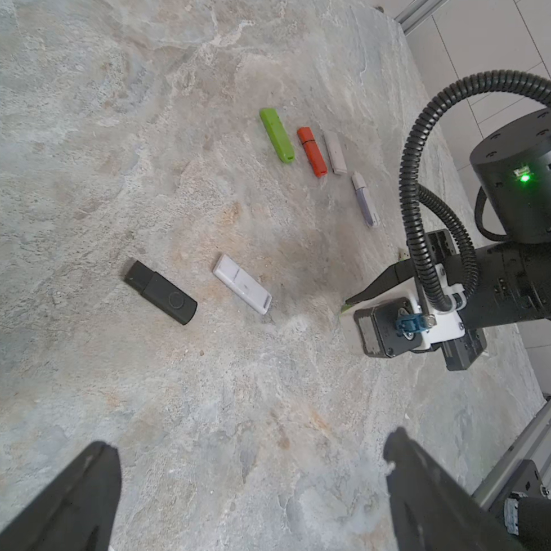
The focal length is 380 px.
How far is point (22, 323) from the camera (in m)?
0.206
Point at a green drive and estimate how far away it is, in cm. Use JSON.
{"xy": [278, 135], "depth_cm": 38.5}
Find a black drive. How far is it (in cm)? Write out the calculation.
Location: (160, 290)
Opposite edges: (128, 268), (193, 317)
Apparent size = √((193 - 128)² + (317 - 268)²) = 81 px
Actual size ≈ 5.3 cm
Depth = focal length · actual size / apparent size = 380 · 5.3 / 81 = 24.9 cm
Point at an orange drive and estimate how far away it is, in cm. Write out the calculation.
Location: (312, 152)
Opposite edges: (301, 126), (324, 176)
Apparent size = √((324 - 301)² + (176 - 126)²) = 55 px
Actual size ≈ 5.7 cm
Depth = focal length · actual size / apparent size = 380 · 5.7 / 55 = 39.4 cm
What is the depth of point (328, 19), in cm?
55.8
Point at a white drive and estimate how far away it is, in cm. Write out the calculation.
Location: (241, 285)
Opposite edges: (216, 261), (270, 308)
Apparent size = √((270 - 216)² + (308 - 261)²) = 72 px
Actual size ≈ 5.8 cm
Depth = focal length · actual size / apparent size = 380 · 5.8 / 72 = 30.6 cm
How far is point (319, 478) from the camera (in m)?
0.294
